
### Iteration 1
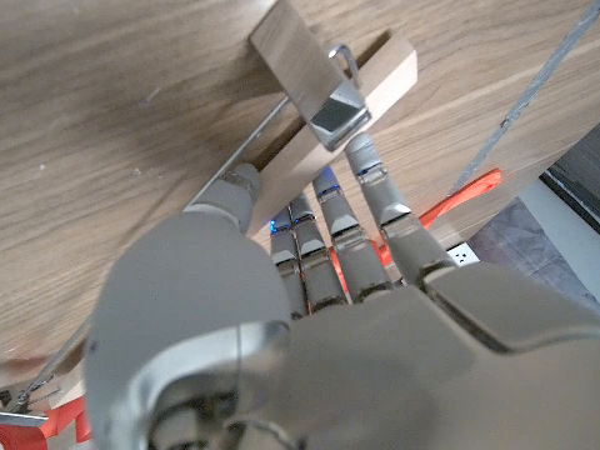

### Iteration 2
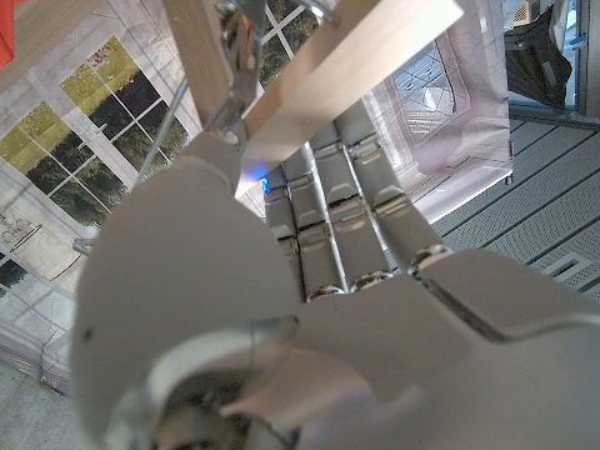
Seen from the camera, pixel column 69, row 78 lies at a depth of 52 centimetres.
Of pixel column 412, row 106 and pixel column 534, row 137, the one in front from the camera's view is pixel column 412, row 106.
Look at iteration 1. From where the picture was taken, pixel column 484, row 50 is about 15 centimetres away.
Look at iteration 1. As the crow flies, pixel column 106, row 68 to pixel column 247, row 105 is 5 centimetres.
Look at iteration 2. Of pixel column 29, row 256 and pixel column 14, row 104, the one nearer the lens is pixel column 14, row 104.
